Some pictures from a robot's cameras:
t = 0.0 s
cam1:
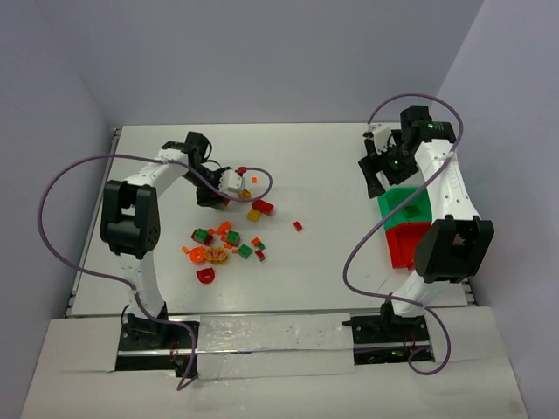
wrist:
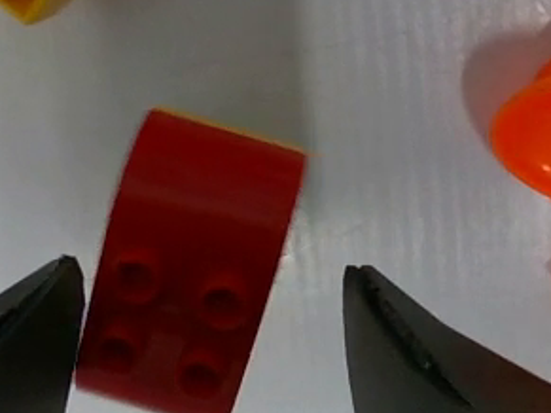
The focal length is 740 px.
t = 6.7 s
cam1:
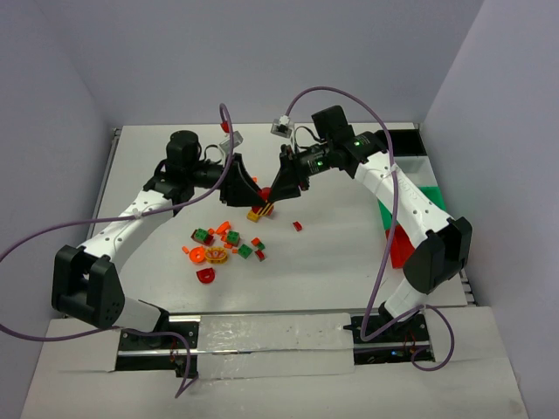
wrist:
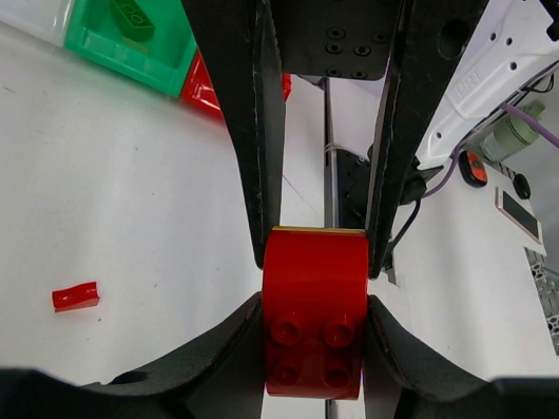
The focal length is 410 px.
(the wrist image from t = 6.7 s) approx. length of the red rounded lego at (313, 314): 5.5 cm
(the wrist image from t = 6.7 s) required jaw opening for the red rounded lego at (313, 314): 3.1 cm
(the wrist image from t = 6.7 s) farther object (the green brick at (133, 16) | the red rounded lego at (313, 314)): the green brick
